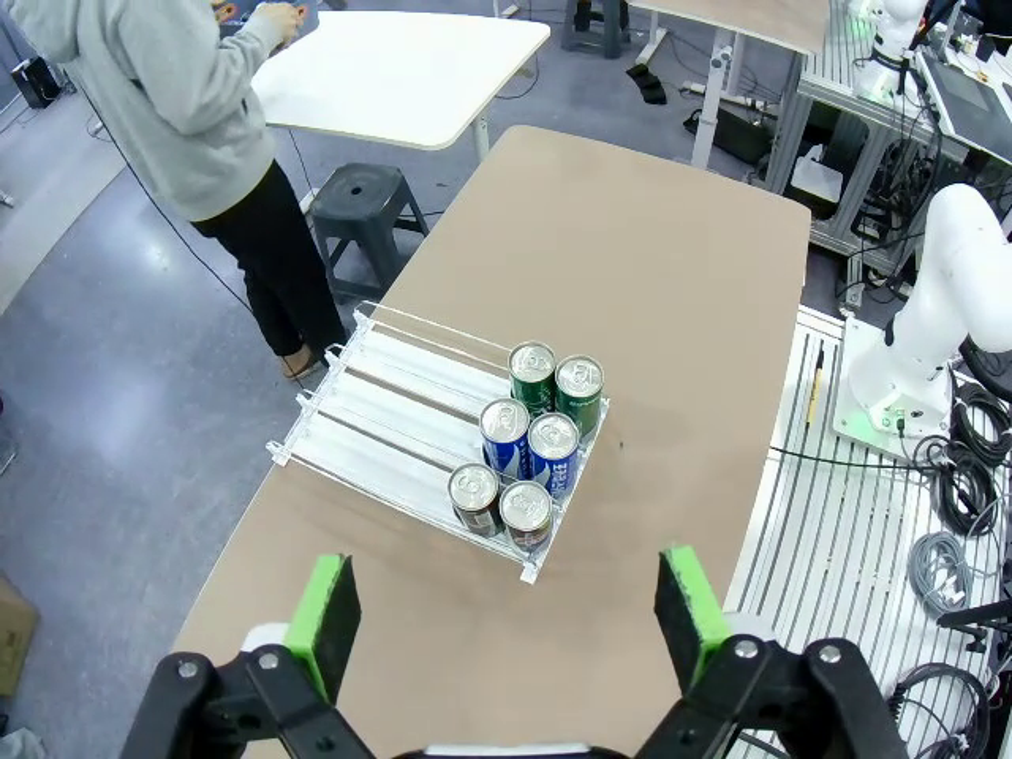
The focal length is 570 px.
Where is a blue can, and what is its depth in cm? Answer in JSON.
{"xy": [503, 422], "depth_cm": 57.7}
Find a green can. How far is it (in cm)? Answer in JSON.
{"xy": [577, 375], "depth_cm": 59.8}
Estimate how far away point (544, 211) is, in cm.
91.4
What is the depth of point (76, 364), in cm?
195.2
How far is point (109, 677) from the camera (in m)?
1.323
